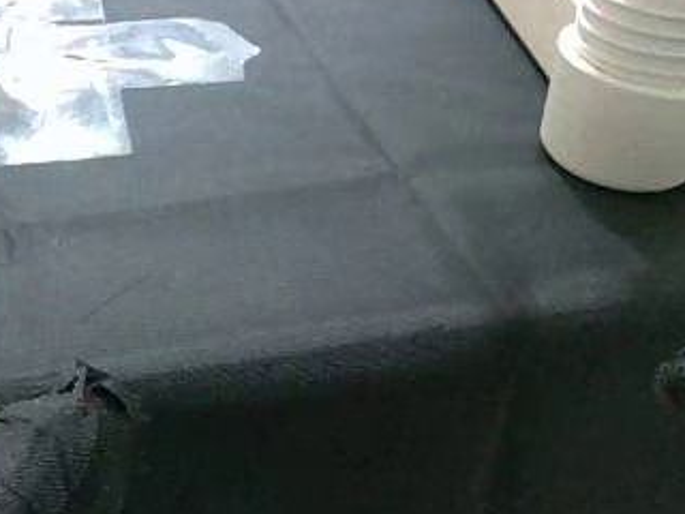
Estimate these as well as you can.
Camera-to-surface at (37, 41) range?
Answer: 315 mm.
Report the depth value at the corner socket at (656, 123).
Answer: 254 mm.
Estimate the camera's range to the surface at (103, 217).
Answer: 238 mm.
